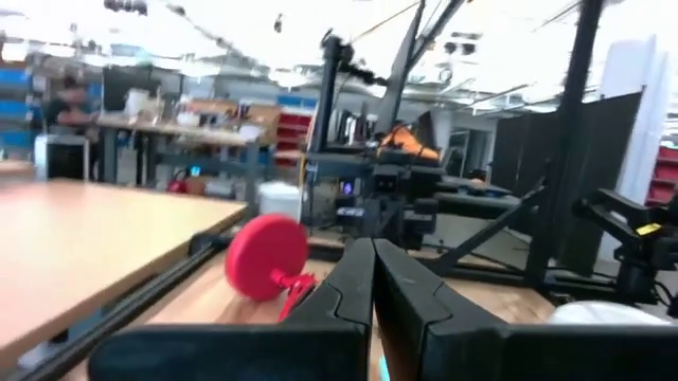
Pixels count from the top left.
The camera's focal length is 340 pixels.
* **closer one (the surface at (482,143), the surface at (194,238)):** the surface at (194,238)
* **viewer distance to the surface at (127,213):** 98 centimetres
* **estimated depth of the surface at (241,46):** 490 centimetres
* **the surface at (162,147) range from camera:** 348 centimetres
